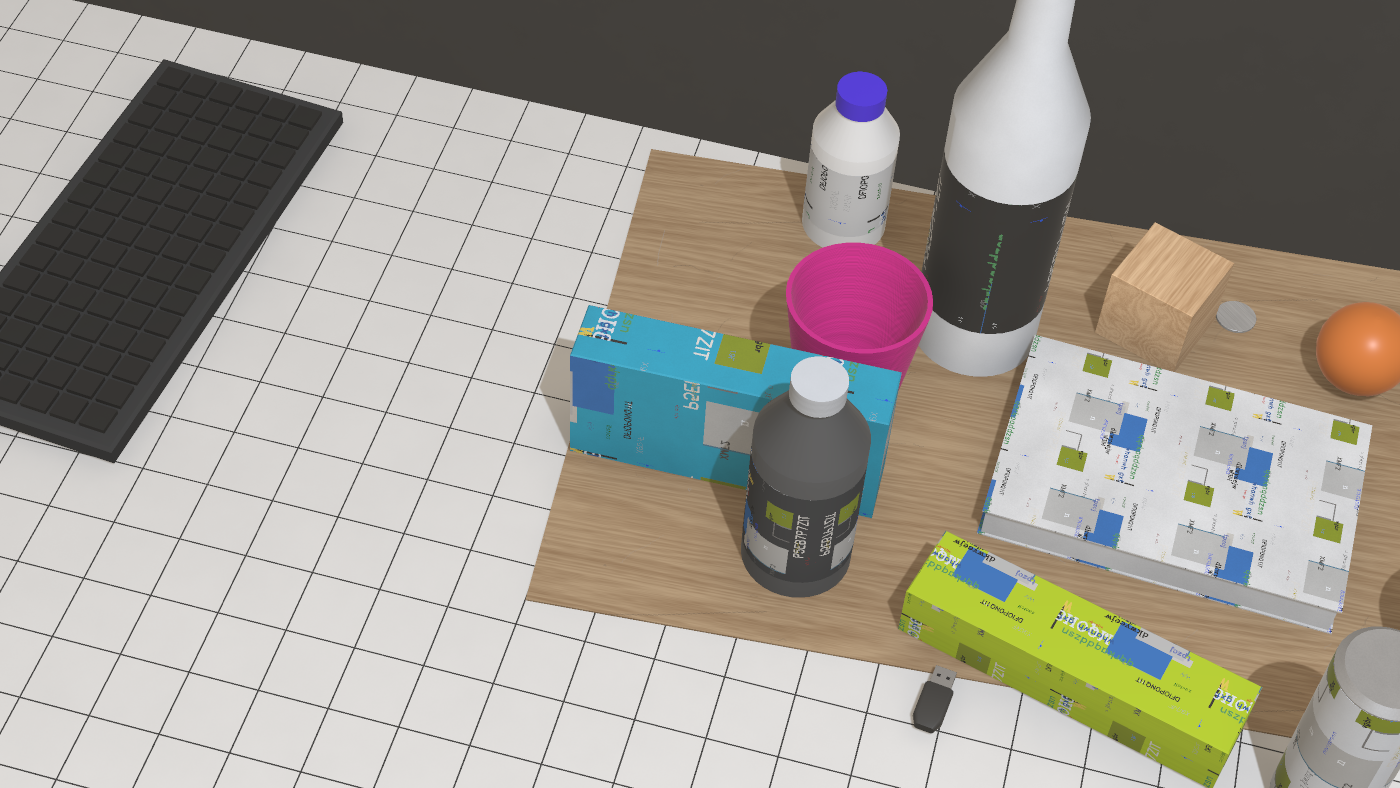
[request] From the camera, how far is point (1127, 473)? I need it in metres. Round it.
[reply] 1.3 m
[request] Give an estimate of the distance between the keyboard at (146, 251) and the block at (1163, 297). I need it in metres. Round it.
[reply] 0.6 m
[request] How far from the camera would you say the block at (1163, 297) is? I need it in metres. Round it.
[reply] 1.3 m
